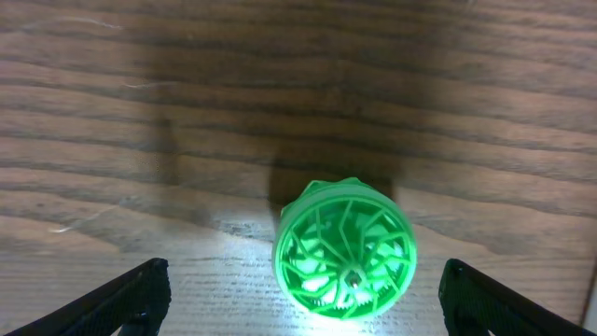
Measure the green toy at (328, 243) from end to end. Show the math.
Real size ≈ 4.9 cm
Edges: (278, 232), (415, 264)
Size in pixels = √((415 - 278)² + (264 - 232)²) = 141 px
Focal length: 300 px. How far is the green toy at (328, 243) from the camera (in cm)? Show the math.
Depth = focal length · real size / size in pixels = 300 · 4.9 / 141 = 10.4 cm
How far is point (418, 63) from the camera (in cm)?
11.6
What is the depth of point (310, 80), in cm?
11.7
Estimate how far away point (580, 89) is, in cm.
12.0
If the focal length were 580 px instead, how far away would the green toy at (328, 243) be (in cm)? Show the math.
Depth = focal length · real size / size in pixels = 580 · 4.9 / 141 = 20.2 cm
